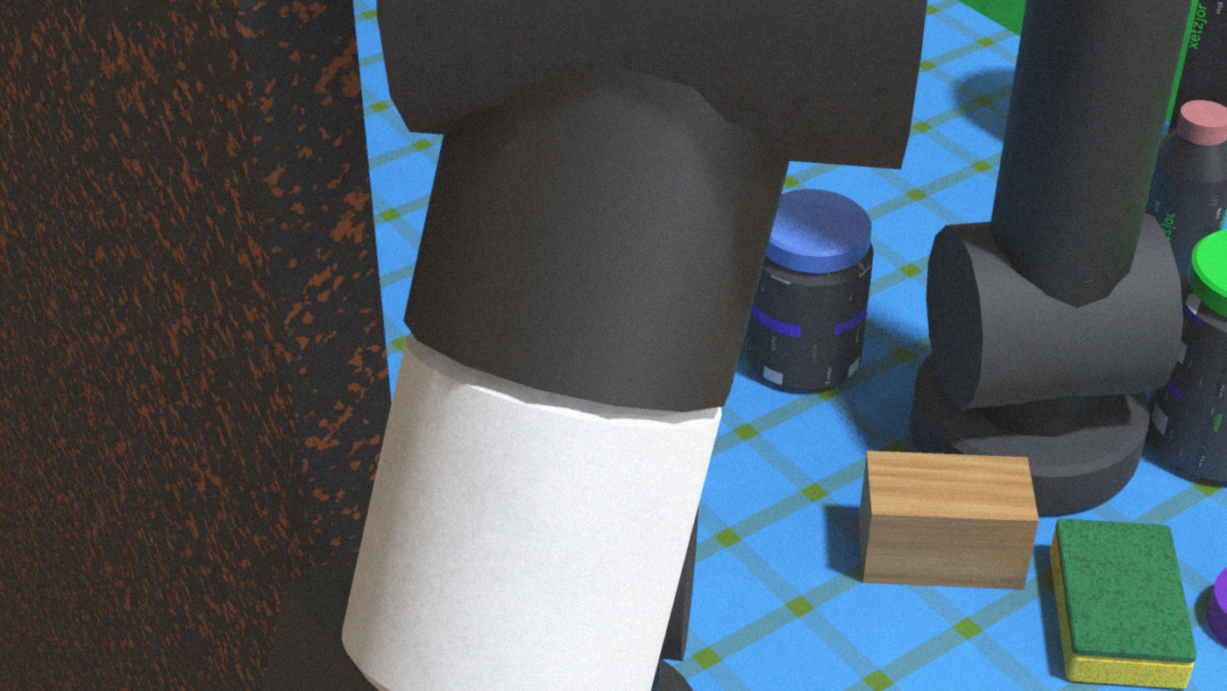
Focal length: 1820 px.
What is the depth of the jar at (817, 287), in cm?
104.3
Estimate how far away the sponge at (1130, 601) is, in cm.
88.9
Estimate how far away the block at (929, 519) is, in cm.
90.5
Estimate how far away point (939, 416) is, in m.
0.987
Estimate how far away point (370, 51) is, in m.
1.352
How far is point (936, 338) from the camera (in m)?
0.995
